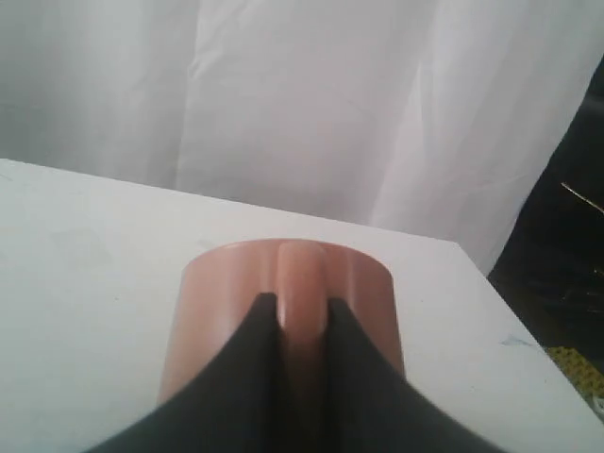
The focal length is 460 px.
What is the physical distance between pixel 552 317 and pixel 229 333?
1908 millimetres

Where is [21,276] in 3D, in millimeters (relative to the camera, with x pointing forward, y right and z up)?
(287, -171, -42)

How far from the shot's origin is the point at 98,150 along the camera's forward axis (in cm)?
51.0

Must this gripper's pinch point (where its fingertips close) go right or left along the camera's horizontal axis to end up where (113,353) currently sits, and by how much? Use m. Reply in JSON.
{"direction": "left", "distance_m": 0.100}

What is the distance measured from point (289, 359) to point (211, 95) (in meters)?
0.43

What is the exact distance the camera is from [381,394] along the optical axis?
75 mm

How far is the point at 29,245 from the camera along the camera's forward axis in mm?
315

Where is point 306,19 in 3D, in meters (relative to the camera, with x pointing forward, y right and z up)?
(0.469, 0.006, 0.188)

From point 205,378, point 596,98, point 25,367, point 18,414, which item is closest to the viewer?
point 205,378

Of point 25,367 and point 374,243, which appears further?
point 374,243

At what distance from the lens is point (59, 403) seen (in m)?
0.22

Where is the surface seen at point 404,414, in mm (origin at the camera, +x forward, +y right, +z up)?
(69, 15, -31)

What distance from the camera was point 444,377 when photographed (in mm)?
306

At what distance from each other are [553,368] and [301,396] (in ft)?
1.07

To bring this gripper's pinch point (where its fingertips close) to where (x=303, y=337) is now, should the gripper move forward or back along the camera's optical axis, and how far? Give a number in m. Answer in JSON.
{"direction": "back", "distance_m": 0.023}

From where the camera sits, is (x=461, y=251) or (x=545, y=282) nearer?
(x=461, y=251)

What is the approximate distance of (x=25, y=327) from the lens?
9.95 inches

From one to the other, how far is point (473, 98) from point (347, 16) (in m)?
0.17

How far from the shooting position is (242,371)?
80 millimetres

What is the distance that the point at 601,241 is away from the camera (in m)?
2.28

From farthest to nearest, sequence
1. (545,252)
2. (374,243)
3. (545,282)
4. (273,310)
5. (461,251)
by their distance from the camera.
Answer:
(545,252), (545,282), (461,251), (374,243), (273,310)

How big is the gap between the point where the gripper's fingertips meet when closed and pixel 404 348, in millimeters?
224

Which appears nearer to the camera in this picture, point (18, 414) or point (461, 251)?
point (18, 414)

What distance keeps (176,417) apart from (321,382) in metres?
0.04

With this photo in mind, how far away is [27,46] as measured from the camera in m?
0.46

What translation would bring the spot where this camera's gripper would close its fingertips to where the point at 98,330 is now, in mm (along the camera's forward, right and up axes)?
(143, -113, -38)

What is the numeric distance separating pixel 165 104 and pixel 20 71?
0.14 meters
